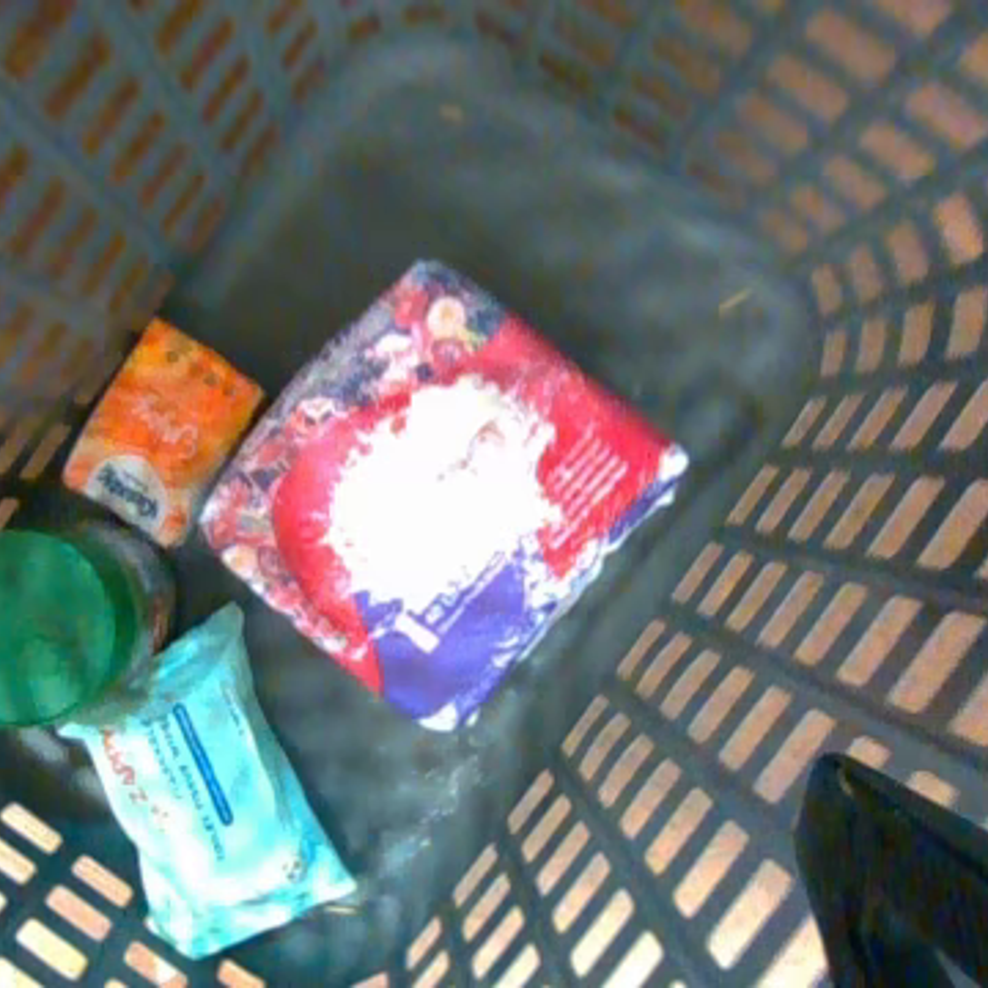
As seen by the hand camera, should the hand move up or down to line up on the teal-and-white packet @ x=242, y=865?
down
How far should I advance the hand so its fingertips are level with the orange carton @ x=168, y=421, in cm?
25
Along the line the hand is pointing, how far ahead of the fingertips does the teal-and-white packet @ x=242, y=865 lie, in cm?
17
What's the left-right separation from the fingertips to the orange carton @ x=168, y=421, in cm? Count right as positive.
-8
